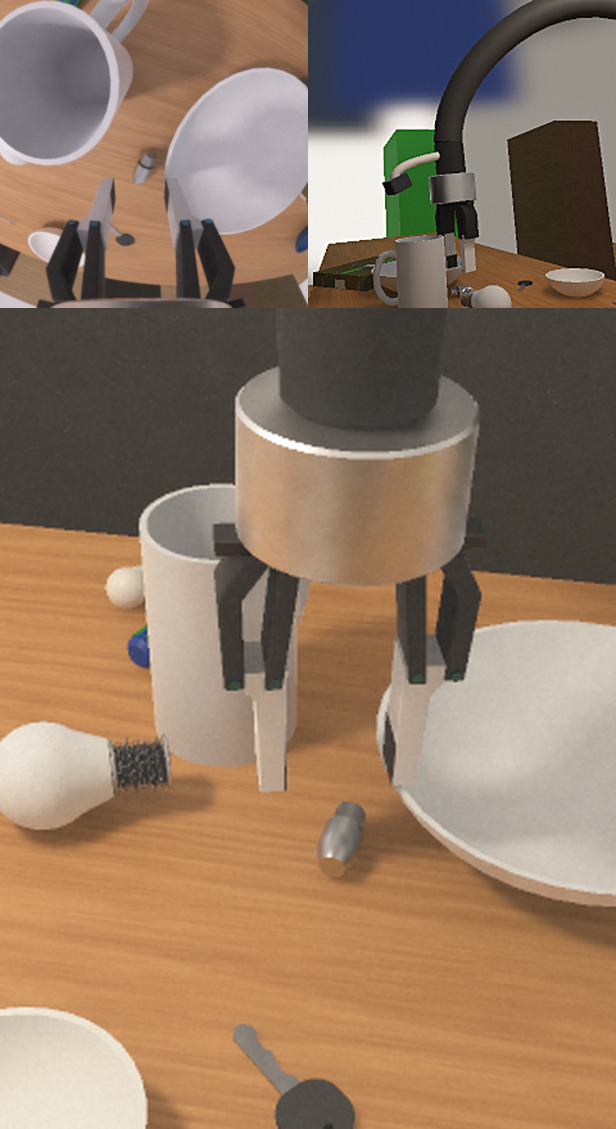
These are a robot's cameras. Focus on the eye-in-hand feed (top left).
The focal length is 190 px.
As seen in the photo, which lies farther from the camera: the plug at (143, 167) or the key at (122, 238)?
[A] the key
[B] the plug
A

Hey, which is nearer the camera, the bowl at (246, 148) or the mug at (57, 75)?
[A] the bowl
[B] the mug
B

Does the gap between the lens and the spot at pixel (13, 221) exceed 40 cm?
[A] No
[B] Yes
A

